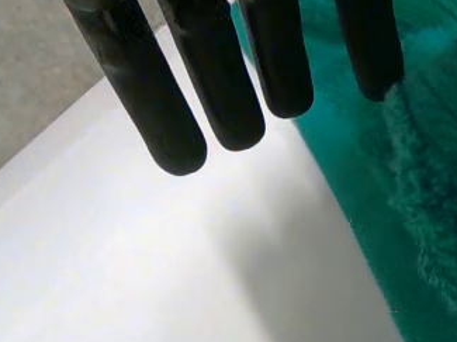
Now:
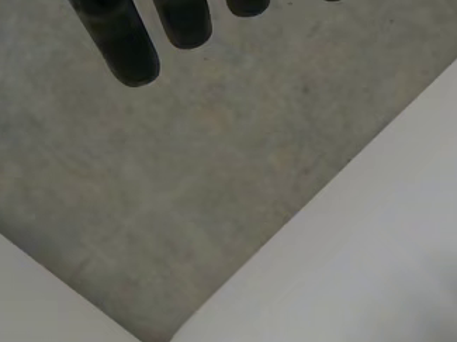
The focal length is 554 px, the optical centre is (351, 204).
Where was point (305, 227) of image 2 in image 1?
[107, 91]
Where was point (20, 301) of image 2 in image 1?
out of view
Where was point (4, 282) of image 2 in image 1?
out of view
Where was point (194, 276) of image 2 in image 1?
out of view
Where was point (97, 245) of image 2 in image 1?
out of view
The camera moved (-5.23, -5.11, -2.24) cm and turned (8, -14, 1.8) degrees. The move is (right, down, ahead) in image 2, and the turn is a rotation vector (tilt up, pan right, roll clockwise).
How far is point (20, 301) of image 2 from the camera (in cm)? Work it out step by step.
Same point in image 1: out of view, so can't triangulate
Depth by eye ≈ 54.0 cm
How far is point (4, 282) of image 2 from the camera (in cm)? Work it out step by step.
Same point in image 1: out of view, so can't triangulate
Depth by eye ≈ 54.4 cm
